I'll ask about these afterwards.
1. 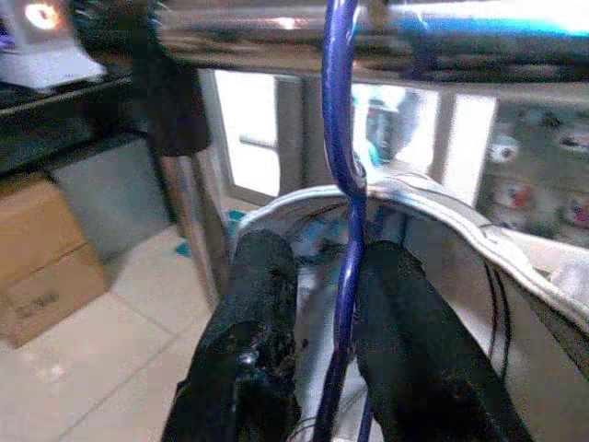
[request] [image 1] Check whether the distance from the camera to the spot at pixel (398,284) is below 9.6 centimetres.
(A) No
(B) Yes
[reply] (B)
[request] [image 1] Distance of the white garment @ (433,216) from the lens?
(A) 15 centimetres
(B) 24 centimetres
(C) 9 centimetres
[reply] (C)
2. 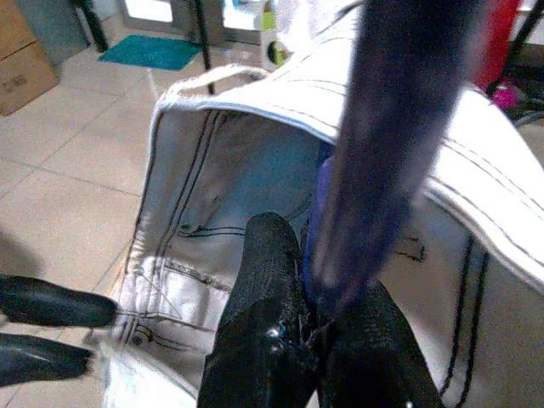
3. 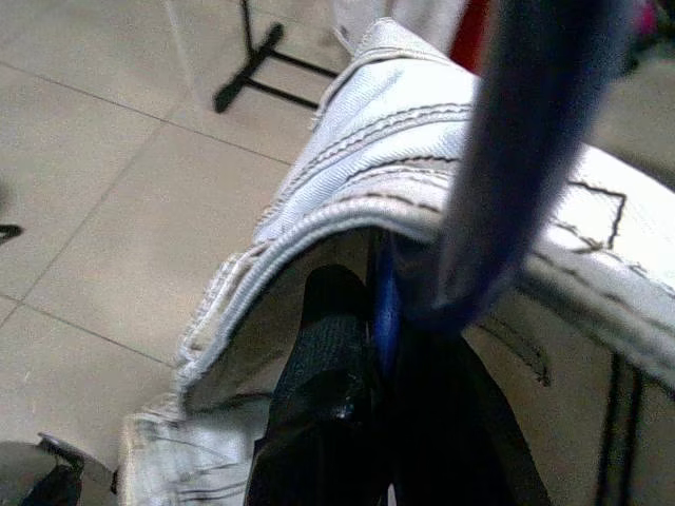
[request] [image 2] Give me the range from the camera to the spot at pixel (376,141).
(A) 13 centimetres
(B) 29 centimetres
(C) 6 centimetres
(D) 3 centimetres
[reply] (C)
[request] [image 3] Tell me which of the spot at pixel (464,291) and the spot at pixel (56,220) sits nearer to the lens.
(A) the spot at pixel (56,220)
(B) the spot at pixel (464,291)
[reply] (B)
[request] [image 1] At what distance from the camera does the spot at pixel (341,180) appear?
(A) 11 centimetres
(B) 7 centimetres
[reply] (B)
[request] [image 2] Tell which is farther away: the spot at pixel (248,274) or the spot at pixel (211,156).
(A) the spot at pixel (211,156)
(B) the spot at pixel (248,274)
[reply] (A)
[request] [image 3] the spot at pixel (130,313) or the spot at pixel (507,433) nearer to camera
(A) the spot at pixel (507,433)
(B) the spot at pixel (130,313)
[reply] (A)
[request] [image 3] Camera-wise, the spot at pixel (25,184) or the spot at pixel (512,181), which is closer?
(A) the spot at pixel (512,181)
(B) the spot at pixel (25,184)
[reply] (A)
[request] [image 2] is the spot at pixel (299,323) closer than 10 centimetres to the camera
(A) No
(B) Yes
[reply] (B)
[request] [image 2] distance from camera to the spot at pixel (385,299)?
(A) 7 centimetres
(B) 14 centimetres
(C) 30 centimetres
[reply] (A)
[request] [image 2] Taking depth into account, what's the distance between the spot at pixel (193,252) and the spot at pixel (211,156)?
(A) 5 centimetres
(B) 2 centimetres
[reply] (A)
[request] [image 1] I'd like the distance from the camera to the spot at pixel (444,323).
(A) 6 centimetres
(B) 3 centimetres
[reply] (A)
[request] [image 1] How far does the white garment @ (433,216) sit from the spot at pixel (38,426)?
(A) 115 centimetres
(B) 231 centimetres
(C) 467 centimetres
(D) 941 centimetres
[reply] (A)
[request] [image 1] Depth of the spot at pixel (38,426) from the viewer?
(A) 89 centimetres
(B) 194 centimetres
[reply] (A)
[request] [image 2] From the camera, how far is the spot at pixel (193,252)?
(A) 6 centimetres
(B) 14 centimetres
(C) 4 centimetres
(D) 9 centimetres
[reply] (B)
